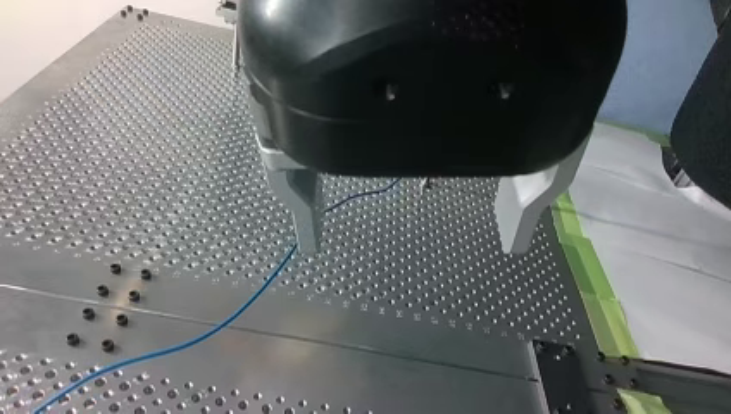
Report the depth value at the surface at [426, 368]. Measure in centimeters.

52.5

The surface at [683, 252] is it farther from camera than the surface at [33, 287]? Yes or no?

Yes.

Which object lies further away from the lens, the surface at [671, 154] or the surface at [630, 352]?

surface at [671, 154]

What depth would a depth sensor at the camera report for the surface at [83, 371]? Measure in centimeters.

44.5

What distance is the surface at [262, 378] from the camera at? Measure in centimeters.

47.6

